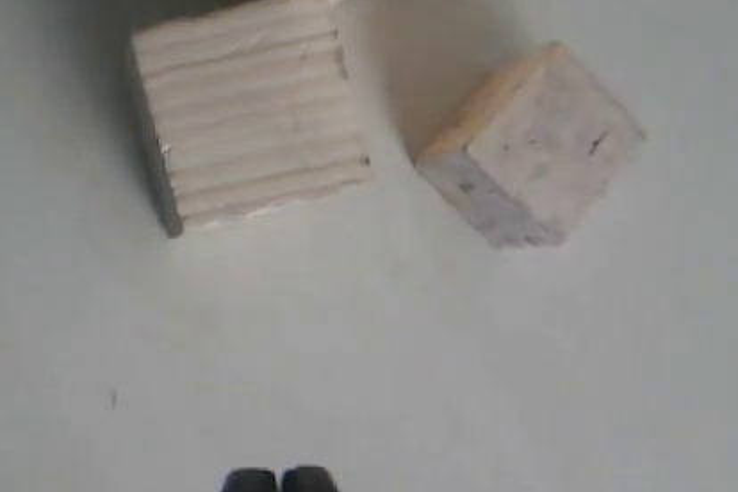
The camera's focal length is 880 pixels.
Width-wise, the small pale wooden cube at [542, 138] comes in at 54 mm.
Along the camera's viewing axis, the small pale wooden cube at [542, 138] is 239 mm out.
